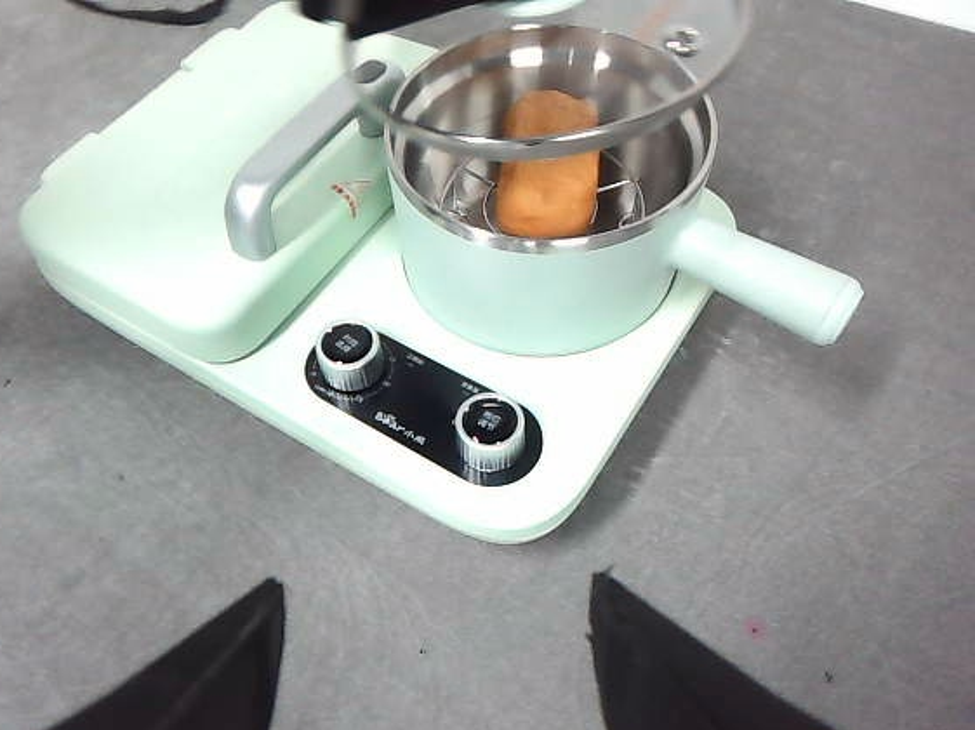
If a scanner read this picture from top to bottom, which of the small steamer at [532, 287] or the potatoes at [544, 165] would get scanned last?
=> the small steamer
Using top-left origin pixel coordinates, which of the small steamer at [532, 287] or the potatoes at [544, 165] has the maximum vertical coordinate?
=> the small steamer
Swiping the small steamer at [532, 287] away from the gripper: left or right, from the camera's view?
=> right
